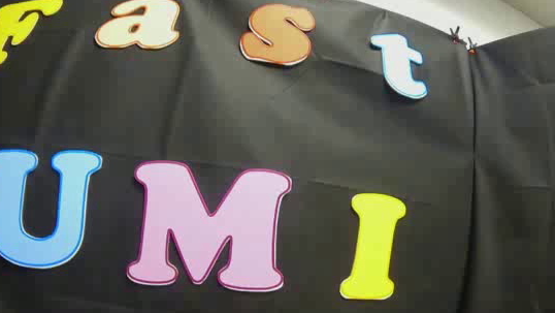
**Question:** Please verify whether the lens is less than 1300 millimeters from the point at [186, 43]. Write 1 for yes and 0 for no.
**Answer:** 1

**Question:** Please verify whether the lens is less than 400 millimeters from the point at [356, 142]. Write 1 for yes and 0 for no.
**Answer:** 0

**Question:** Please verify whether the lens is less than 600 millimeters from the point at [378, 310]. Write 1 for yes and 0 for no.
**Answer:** 0

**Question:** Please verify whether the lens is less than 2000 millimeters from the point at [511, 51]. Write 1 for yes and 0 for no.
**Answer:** 1

